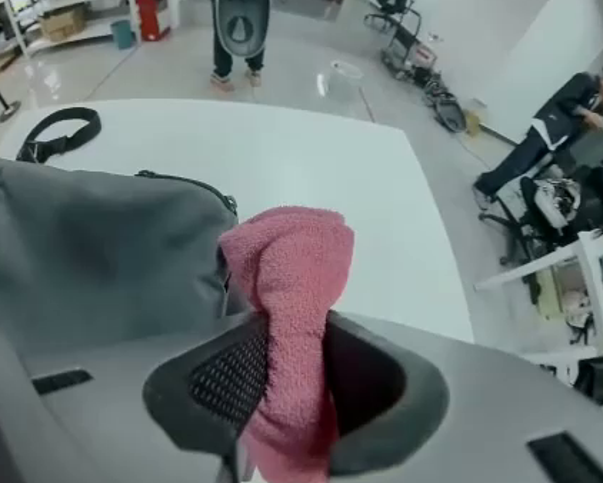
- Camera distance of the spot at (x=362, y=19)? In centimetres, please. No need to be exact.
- About 252 centimetres.
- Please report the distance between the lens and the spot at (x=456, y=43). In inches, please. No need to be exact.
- About 65 inches.
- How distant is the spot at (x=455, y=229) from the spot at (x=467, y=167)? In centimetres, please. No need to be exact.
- About 82 centimetres.
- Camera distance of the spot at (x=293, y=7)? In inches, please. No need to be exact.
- About 87 inches.
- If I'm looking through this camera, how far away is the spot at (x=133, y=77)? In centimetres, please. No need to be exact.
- About 125 centimetres.
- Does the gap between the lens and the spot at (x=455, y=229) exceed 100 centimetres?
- Yes.
